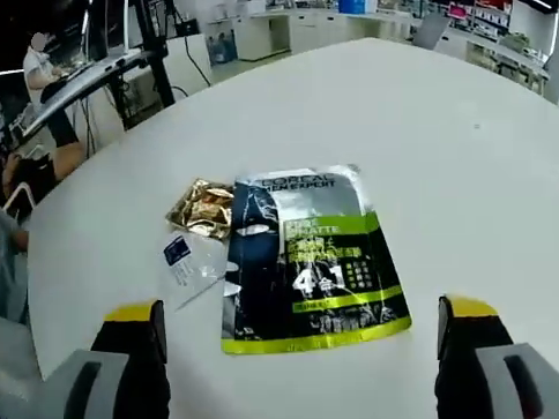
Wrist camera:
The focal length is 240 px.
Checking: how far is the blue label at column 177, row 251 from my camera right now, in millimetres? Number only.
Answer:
185
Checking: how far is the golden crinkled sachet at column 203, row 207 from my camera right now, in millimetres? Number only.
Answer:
211
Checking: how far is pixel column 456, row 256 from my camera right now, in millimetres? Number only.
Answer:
145
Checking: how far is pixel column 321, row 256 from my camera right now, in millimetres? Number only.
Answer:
166
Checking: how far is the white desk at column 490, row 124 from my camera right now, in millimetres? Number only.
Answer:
258
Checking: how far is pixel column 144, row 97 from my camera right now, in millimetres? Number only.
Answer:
2015
